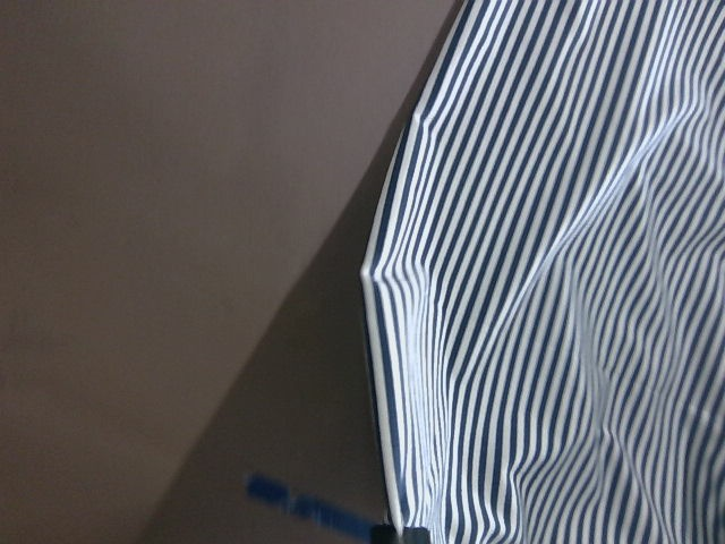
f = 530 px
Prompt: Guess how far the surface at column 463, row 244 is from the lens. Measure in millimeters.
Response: ~260 millimeters

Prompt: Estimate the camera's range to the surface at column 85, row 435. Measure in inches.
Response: ~8.1 inches

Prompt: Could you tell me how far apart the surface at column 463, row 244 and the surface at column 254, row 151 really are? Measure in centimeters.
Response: ~11.0 centimeters

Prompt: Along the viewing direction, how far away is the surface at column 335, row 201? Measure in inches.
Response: ~8.9 inches

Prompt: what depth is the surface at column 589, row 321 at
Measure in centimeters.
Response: ~27.9 centimeters

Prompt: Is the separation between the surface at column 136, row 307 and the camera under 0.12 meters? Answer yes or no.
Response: no

